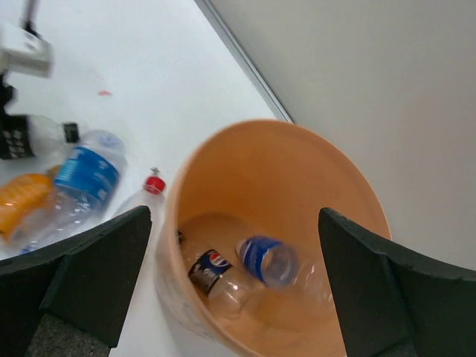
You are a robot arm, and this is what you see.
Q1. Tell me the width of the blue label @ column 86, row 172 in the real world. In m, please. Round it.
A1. 0.07 m

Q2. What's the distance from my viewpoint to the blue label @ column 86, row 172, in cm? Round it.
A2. 40 cm

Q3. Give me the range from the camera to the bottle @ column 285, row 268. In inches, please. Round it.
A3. 17 in

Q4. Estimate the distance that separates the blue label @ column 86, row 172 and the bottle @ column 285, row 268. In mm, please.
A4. 310 mm

